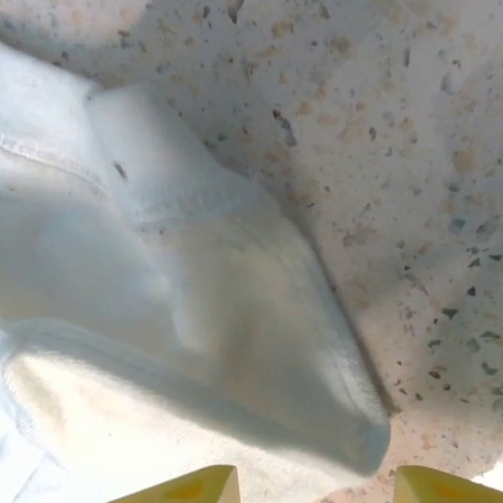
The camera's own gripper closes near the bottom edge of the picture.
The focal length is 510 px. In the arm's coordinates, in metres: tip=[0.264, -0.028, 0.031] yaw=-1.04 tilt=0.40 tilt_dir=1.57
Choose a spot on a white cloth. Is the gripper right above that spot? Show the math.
White cloth: at (116, 324)
Spot straight below the gripper: (341, 446)
Error right in the image ≈ -0.049 m
Error up in the image ≈ 0.024 m
Image right, in the arm's axes = (cos(yaw), sin(yaw)) = (cos(-1.04), sin(-1.04)) = (0.506, -0.862)
Image up, in the arm's axes = (-sin(yaw), cos(yaw)) = (0.862, 0.506)
Move = error right * image right + error up * image up = -0.049 * (0.506, -0.862) + 0.024 * (0.862, 0.506) = (-0.004, 0.054) m
Target = tip + move = (0.264, -0.028) + (-0.004, 0.054) = (0.260, 0.026) m
Distance to move = sqrt((-0.004)^2 + 0.054^2) = 0.054 m
Lined up (within 0.02 m)? 0.054 >= 0.02, so no
